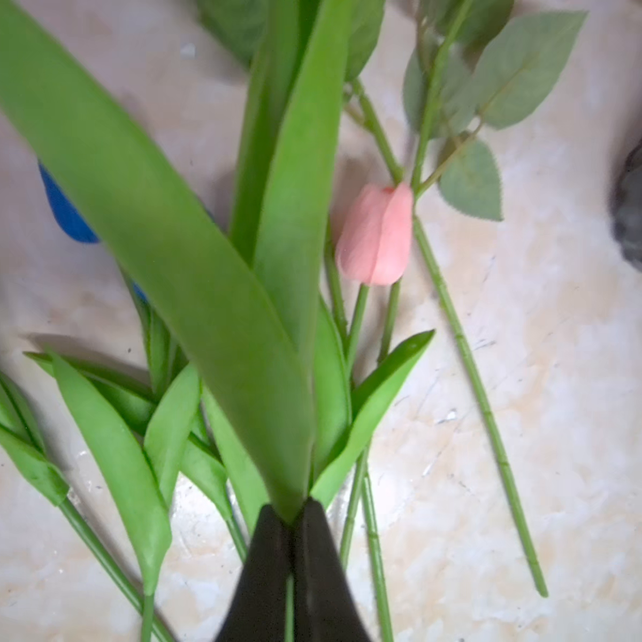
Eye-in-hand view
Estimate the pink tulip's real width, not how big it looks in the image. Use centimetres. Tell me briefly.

Somewhere near 3.2 cm.

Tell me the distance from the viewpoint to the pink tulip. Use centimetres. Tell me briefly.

Roughly 15.6 cm.

